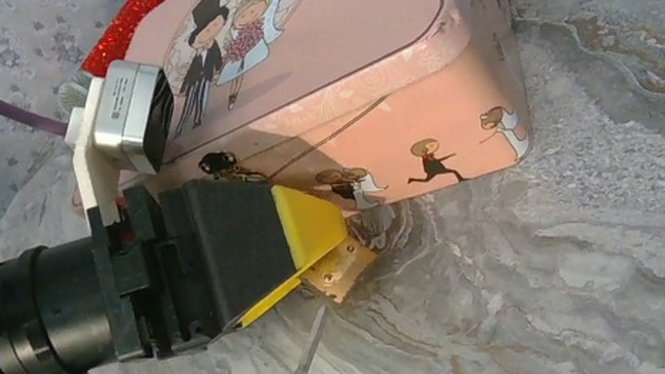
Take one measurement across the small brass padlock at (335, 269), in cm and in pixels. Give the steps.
Actual size ≈ 2.9 cm
Opposite edges: (319, 291), (358, 242)
Apparent size = √((358 − 319)² + (291 − 242)²) = 63 px
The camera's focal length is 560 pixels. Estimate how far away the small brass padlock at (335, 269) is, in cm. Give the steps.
Distance from the camera = focal length × actual size / apparent size = 560 × 2.9 / 63 = 25.8 cm
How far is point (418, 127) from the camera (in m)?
0.23
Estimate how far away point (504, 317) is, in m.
0.22
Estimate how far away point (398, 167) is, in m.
0.26
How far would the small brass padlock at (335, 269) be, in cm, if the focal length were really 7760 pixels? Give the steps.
Distance from the camera = focal length × actual size / apparent size = 7760 × 2.9 / 63 = 357.2 cm
